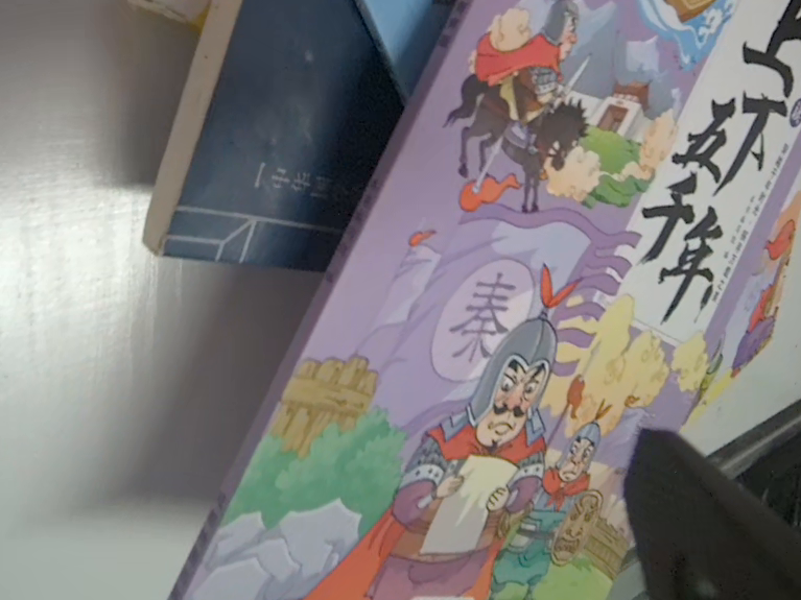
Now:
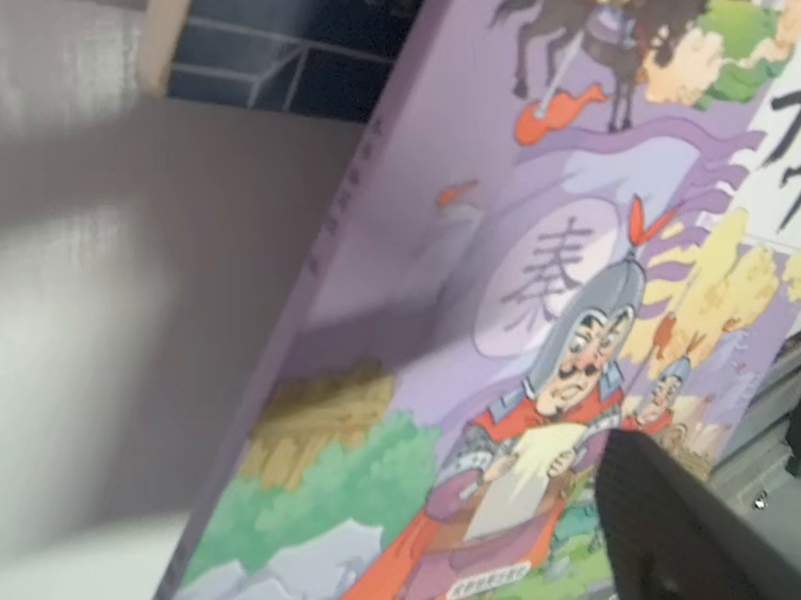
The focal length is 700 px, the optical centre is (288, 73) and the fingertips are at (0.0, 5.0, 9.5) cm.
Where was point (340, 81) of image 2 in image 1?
[281, 241]
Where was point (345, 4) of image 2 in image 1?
[279, 191]
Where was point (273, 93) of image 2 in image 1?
[232, 251]
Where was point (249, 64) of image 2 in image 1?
[215, 233]
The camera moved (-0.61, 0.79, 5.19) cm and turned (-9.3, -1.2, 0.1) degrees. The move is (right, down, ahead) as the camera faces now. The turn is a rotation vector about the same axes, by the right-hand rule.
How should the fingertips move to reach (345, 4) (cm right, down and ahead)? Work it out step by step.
Same point in image 1: (279, 191)
Lens distortion: small, but non-square pixels can throw off triangulation
Depth ~ 9.0 cm
Right of the camera = (x - centre x) * depth / focal length = (345 - 288) * 9.0 / 700 = 0.7 cm
Down from the camera = (y - centre y) * depth / focal length = (4 - 73) * 9.0 / 700 = -0.9 cm
From the fingertips = (right, down, depth) - fingertips = (0.7, -0.9, 9.0) - (0.0, 5.0, 9.5) = (0.7, -5.9, -0.5) cm
If I closed now, would that point be between the fingertips? no
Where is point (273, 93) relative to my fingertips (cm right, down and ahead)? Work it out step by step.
Same point in image 1: (232, 251)
Lens distortion: small, but non-square pixels can throw off triangulation
Depth ~ 9.0 cm
Right of the camera = (x - centre x) * depth / focal length = (273 - 288) * 9.0 / 700 = -0.2 cm
Down from the camera = (y - centre y) * depth / focal length = (93 - 73) * 9.0 / 700 = 0.3 cm
From the fingertips = (right, down, depth) - fingertips = (-0.2, 0.3, 9.0) - (0.0, 5.0, 9.5) = (-0.2, -4.7, -0.5) cm
If I closed now, would that point be between the fingertips? no
